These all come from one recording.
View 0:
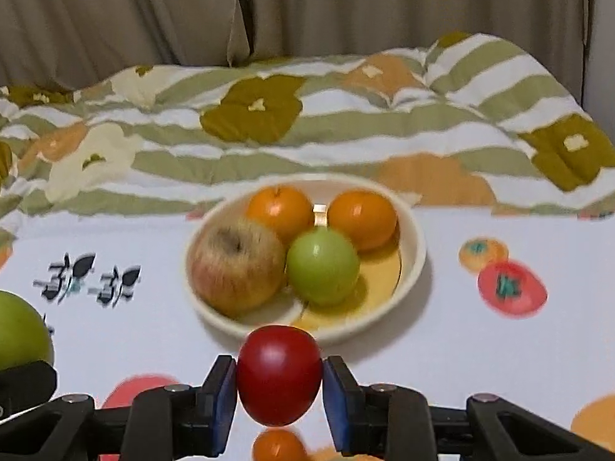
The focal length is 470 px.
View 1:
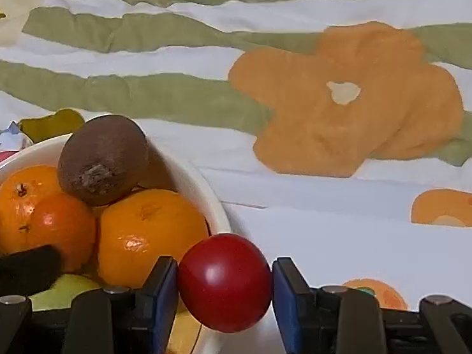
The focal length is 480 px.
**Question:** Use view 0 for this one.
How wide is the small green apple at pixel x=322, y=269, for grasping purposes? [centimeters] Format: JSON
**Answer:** {"value_cm": 5.8}

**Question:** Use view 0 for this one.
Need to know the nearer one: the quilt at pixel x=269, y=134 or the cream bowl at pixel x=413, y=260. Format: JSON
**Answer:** {"value": "cream bowl"}

